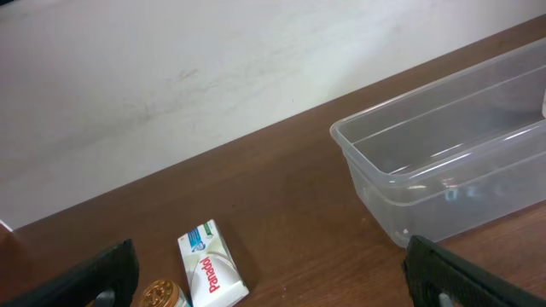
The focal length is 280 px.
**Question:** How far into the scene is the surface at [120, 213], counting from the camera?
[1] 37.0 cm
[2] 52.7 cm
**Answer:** 2

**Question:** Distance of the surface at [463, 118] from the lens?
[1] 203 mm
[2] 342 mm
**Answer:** 2

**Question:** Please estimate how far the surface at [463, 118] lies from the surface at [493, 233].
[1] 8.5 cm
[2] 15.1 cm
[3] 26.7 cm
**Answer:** 2

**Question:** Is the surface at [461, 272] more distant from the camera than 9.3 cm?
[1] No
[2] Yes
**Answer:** 1

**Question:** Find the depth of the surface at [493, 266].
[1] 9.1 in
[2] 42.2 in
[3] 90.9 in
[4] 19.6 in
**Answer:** 1

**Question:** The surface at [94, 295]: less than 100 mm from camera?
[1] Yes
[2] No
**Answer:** 1

